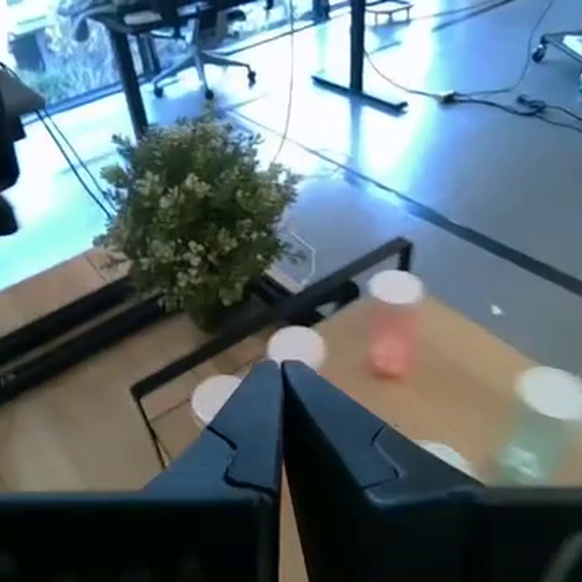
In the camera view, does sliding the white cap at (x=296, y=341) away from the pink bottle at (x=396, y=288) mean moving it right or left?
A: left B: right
A
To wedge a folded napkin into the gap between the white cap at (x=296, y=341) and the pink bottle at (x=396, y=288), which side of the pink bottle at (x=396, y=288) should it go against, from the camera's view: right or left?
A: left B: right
A
